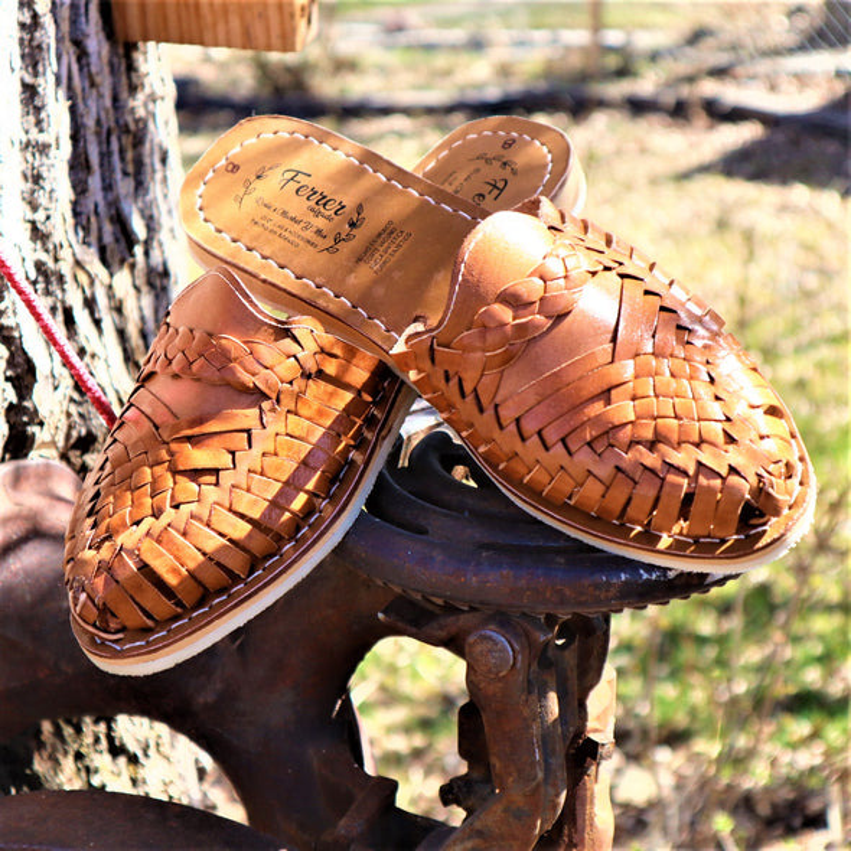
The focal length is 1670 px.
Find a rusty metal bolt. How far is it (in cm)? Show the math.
Position in the image: (489, 654)
Edge pixels: (472, 635), (508, 671)
Apparent size = √((508 - 472)² + (671 - 635)²) = 51 px
Physical size ≈ 1.9 cm
Distance = focal length · physical size / apparent size = 1670 · 1.9 / 51 = 62.2 cm
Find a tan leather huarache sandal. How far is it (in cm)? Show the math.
Position in the image: (519, 346)
Edge pixels: (212, 147), (805, 524)
Apparent size = √((805 - 212)² + (524 - 147)²) = 703 px
Physical size ≈ 26.0 cm
Distance = focal length · physical size / apparent size = 1670 · 26.0 / 703 = 61.8 cm
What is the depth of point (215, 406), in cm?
64.1
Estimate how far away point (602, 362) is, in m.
0.60
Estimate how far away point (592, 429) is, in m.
0.60
